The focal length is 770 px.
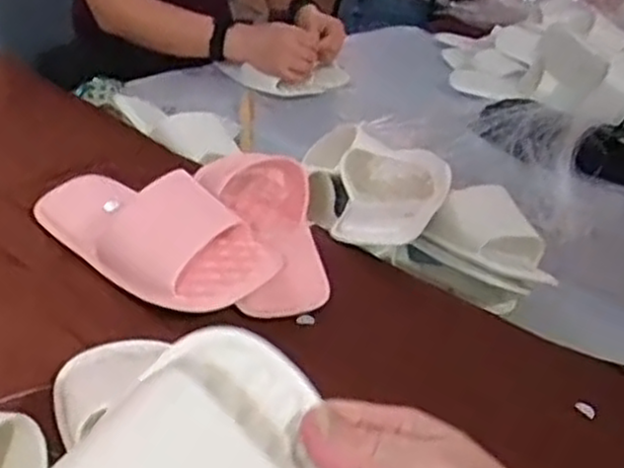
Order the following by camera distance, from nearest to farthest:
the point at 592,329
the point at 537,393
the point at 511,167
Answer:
the point at 537,393, the point at 592,329, the point at 511,167

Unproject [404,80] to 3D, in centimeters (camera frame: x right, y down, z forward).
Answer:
(18.2, -30.3, 152.9)

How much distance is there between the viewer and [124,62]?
4.535ft

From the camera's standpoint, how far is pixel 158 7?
1.293 meters

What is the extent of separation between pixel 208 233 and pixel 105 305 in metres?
0.094

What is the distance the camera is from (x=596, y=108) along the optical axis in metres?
1.236

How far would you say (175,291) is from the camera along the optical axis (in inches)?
22.12

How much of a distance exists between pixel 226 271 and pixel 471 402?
0.204 metres

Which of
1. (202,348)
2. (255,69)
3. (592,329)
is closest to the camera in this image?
(202,348)

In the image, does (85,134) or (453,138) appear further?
(453,138)

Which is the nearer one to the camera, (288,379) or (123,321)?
(288,379)

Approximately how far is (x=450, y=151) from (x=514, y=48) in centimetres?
50.2

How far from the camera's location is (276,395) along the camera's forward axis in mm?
319

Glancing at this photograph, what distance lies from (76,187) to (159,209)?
0.415 feet

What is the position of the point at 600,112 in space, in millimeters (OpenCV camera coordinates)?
(463, -195, 1245)

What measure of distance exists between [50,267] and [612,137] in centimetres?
79.8

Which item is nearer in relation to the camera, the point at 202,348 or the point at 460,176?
the point at 202,348

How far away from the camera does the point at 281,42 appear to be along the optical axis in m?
1.255

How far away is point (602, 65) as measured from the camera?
123.9 cm

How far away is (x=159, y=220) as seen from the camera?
601 mm

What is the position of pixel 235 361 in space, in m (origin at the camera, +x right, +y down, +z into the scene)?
(-0.031, 0.053, 0.318)

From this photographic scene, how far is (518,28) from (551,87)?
27.9cm

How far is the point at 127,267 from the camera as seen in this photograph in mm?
592
